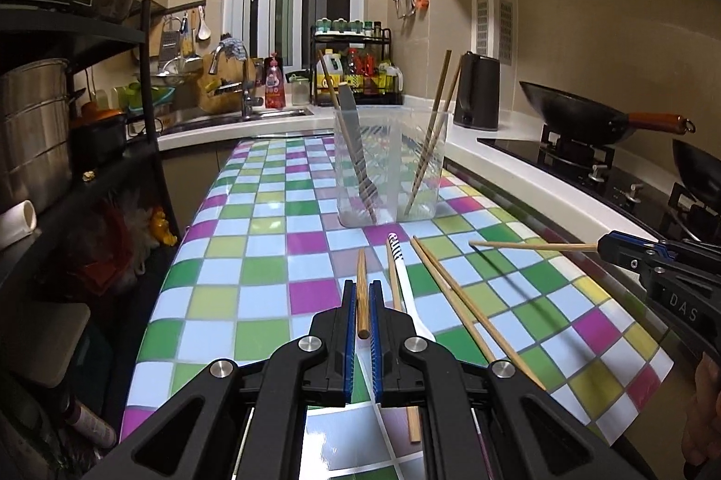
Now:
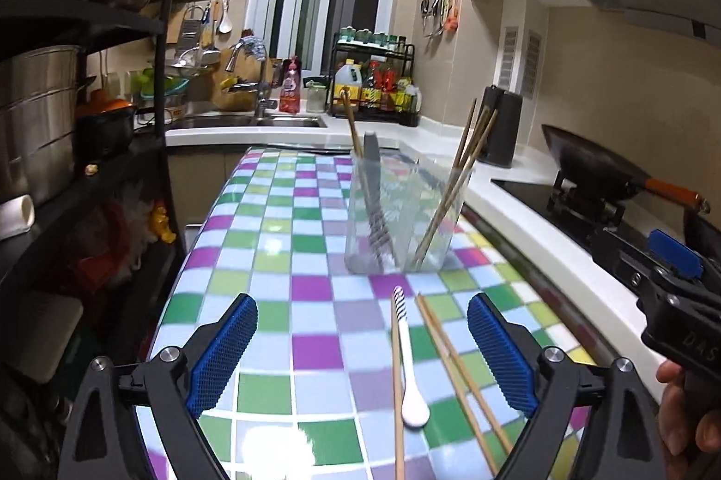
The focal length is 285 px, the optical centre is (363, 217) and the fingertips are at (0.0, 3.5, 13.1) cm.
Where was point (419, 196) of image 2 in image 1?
[405, 160]
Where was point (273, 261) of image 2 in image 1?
[268, 225]
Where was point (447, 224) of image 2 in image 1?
[435, 179]
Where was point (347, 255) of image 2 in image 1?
[340, 212]
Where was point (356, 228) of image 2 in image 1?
[347, 191]
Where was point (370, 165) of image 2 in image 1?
[347, 114]
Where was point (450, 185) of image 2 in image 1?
[429, 129]
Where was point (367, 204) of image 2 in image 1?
[350, 154]
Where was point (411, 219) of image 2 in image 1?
[399, 177]
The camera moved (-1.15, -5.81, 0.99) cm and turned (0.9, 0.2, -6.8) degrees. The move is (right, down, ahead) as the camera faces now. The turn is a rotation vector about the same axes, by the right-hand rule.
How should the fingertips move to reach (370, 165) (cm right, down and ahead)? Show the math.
Match in image 1: (347, 114)
Lens distortion: too large to triangulate
Depth ≈ 30.4 cm
Right of the camera = (x - centre x) · depth / focal length = (370 - 363) · 30.4 / 285 = 0.7 cm
Down from the camera = (y - centre y) · depth / focal length = (165 - 217) · 30.4 / 285 = -5.5 cm
Offset = (right, down, depth) - fingertips = (0.7, -5.5, 30.4) - (0.0, 3.5, 13.1) = (0.7, -9.0, 17.3) cm
Between the fingers? no
